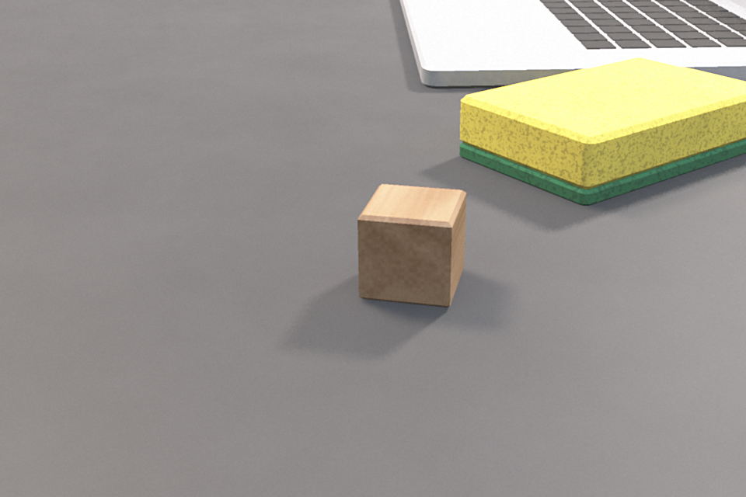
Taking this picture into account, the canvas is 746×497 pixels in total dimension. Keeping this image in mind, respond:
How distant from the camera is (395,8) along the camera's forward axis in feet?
2.271

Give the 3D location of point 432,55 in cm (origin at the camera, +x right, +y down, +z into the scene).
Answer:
(3.1, -10.2, 51.3)

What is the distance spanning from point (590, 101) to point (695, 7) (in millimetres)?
289

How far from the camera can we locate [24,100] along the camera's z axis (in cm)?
48.6

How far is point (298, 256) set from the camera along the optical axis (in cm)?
31.5

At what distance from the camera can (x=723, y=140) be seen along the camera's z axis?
0.387m

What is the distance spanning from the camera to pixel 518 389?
24.2 centimetres

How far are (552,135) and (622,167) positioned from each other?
2.8 centimetres

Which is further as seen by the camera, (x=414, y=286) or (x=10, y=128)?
(x=10, y=128)

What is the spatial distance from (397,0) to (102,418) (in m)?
0.546

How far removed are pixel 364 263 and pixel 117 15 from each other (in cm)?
47.0

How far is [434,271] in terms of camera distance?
276 millimetres

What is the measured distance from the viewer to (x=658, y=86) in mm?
400

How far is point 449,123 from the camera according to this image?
1.457 ft

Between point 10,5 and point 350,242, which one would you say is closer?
point 350,242

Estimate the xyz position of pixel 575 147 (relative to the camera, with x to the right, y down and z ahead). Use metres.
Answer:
(0.072, -0.036, 0.345)

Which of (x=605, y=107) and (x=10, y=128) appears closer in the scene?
(x=605, y=107)
